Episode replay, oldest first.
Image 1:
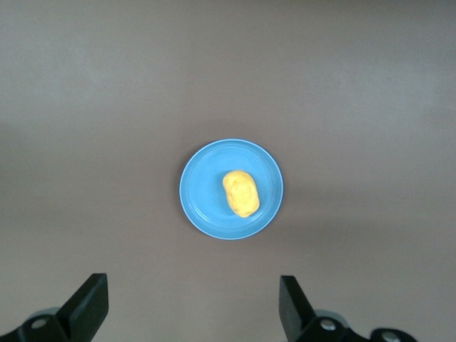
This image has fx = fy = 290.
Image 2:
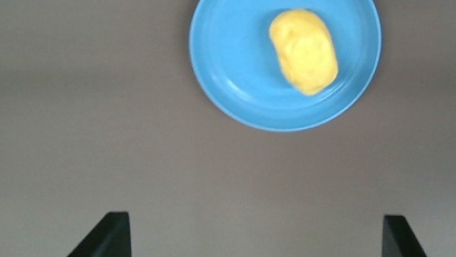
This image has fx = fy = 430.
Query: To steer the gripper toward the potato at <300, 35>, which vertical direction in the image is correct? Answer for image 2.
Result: up
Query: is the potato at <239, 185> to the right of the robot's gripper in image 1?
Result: yes
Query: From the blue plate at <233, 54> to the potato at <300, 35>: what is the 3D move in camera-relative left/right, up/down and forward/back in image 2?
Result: right: 2.8 inches, up: 0.7 inches, back: 1.6 inches
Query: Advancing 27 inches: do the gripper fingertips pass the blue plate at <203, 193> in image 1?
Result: yes
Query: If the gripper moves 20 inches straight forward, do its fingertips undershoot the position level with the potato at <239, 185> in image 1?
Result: no
